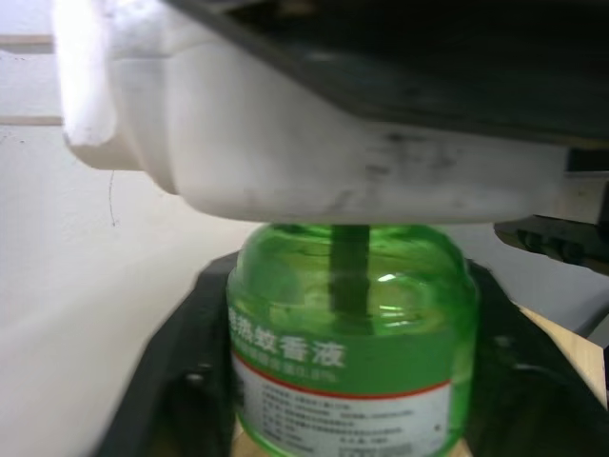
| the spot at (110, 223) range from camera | 25.6 centimeters |
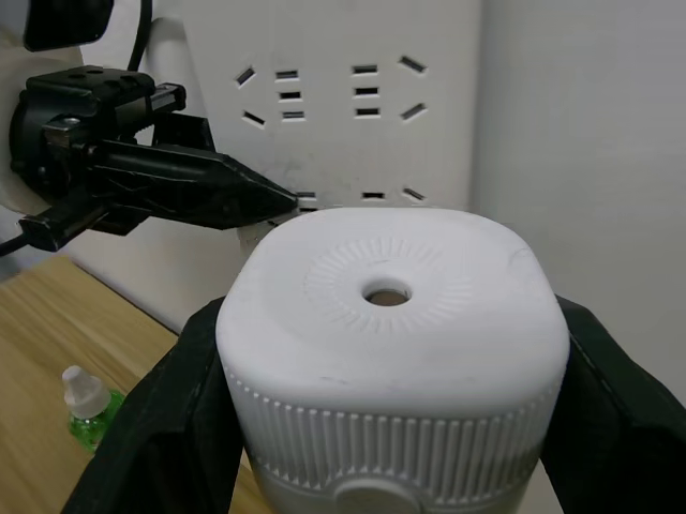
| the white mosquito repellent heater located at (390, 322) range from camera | 6.6 centimeters |
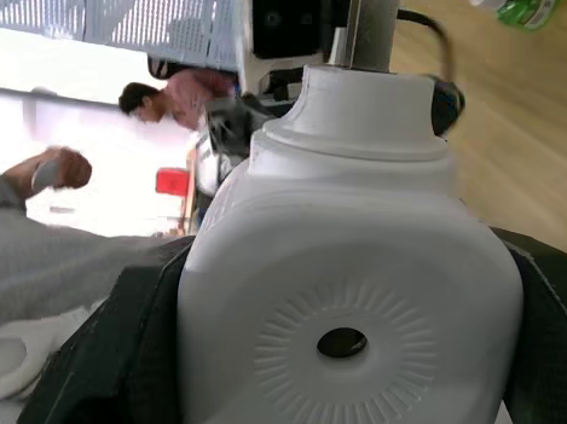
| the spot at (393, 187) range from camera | 7.4 centimeters |
